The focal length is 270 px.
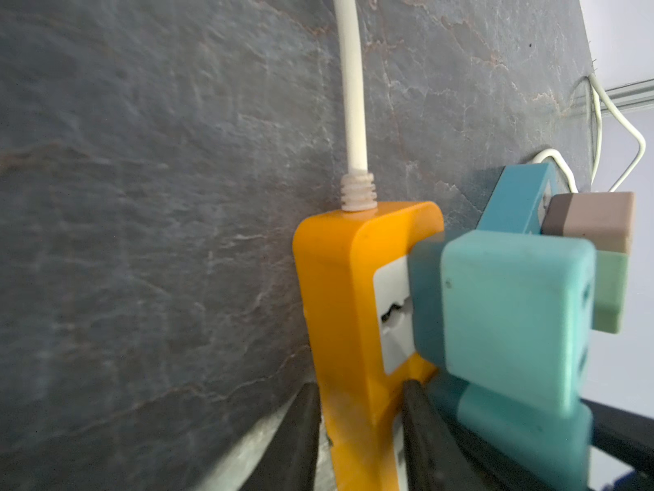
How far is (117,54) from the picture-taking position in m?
0.069

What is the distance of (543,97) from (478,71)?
146 mm

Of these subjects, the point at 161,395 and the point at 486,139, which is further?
the point at 486,139

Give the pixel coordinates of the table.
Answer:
[127, 213]

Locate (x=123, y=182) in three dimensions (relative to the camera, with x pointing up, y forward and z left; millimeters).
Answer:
(14, 71, 48)

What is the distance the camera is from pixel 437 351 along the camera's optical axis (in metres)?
0.085

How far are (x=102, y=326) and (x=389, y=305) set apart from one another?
7.4cm

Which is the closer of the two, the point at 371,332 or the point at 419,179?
the point at 371,332

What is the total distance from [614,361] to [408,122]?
0.636 metres

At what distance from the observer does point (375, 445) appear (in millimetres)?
88

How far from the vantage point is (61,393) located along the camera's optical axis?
0.068 m

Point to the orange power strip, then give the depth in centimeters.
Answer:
[339, 272], 7.9 centimeters

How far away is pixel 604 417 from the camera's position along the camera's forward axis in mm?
80

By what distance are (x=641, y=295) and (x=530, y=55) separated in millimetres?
498

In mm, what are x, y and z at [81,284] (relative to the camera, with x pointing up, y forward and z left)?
(-8, 69, 55)

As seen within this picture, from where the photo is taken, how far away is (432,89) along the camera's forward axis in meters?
0.142

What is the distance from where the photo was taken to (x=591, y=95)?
0.411 meters

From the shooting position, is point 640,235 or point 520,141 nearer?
point 520,141

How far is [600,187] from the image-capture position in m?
0.476
